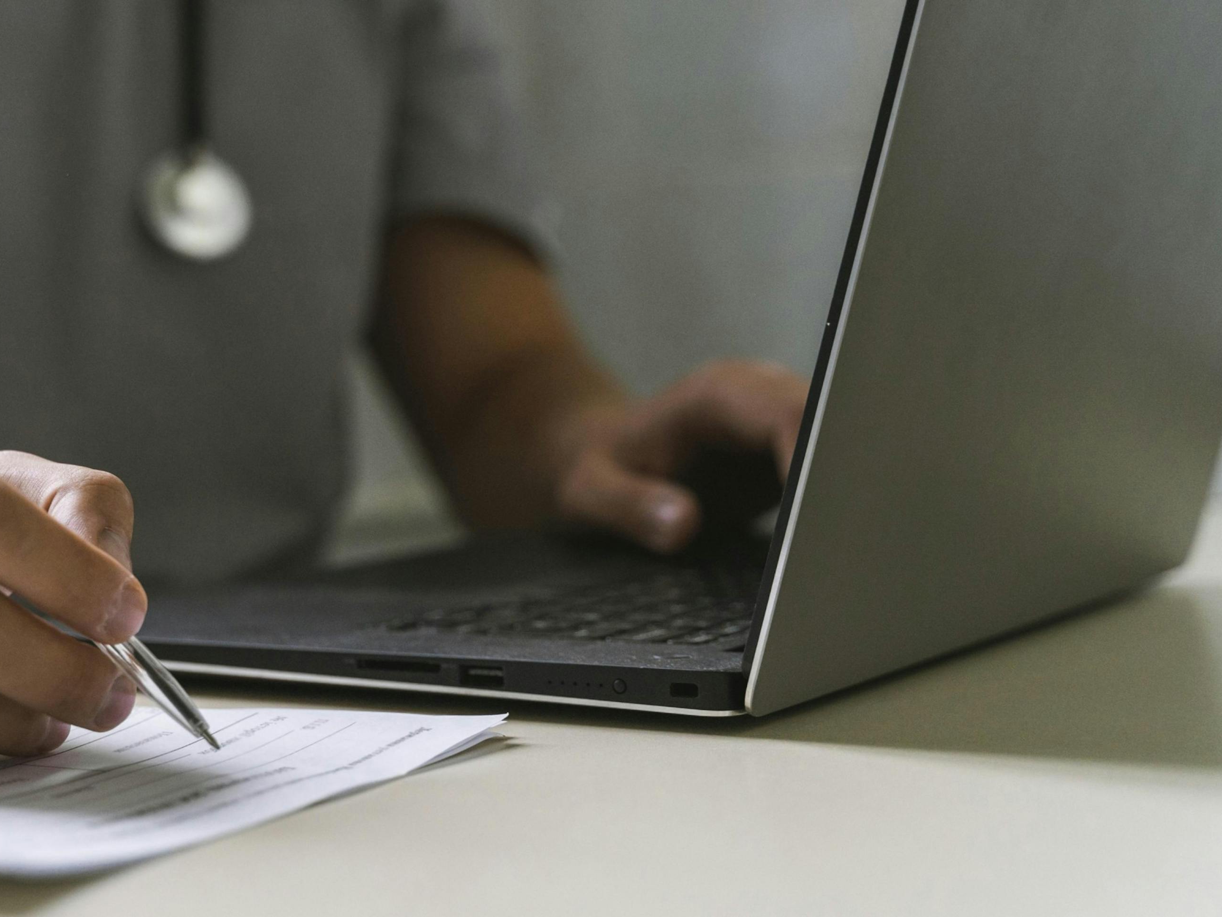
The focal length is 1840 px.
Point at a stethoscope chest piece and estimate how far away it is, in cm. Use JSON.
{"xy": [197, 204], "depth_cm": 79.2}
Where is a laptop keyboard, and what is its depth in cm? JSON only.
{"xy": [613, 609], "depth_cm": 49.0}
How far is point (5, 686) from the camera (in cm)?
36.1
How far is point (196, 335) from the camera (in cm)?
81.0
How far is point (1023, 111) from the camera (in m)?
0.38
